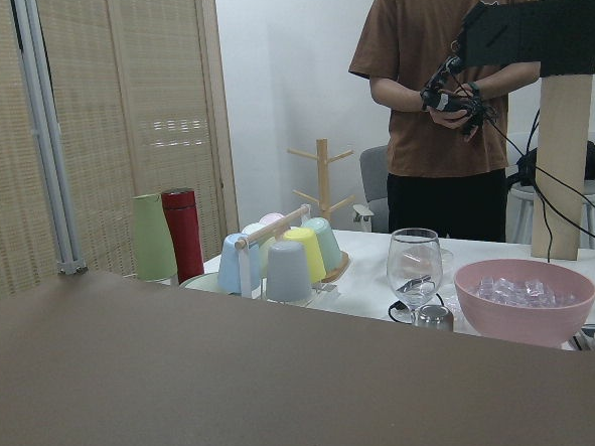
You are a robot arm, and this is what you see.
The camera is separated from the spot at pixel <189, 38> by 1.83 metres.
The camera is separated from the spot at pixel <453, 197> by 1.48 metres.
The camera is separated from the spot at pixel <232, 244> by 0.77 metres.
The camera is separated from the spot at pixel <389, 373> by 0.49 metres.
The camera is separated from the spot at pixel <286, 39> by 2.58 metres.
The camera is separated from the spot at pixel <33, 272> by 1.31 metres.
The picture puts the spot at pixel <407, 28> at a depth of 1.37 metres.
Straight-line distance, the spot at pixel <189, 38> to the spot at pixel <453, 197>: 1.17 metres.
